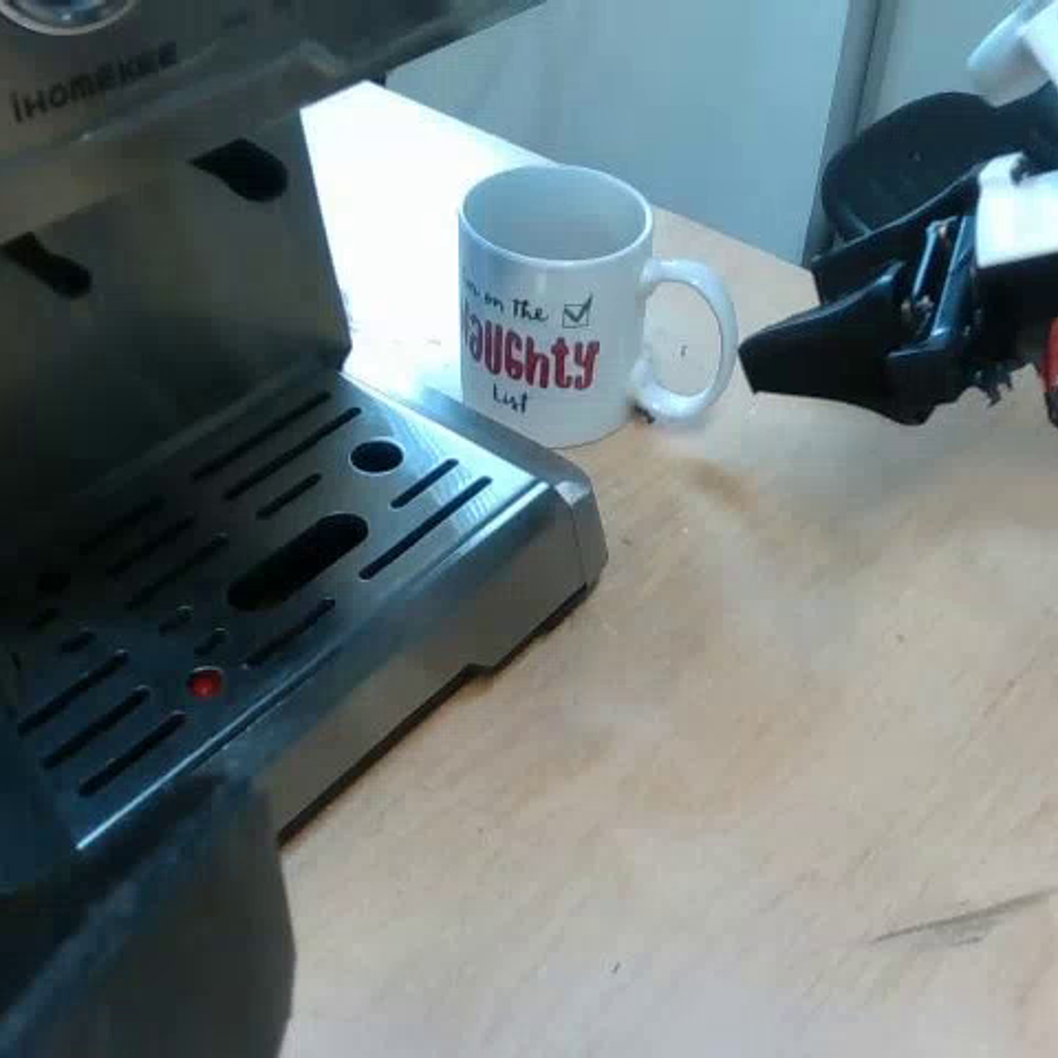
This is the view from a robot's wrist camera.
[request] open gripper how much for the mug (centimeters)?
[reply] Approximately 11 cm.
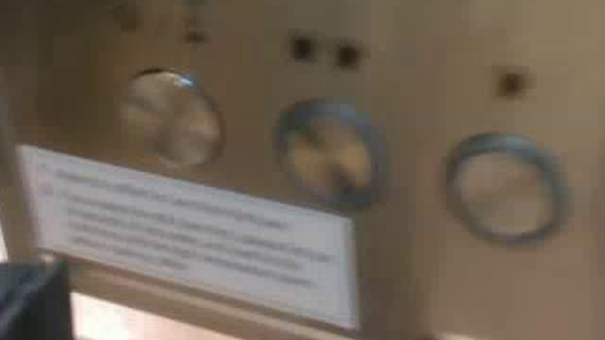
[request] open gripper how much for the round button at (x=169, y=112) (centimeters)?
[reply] Approximately 2 cm.
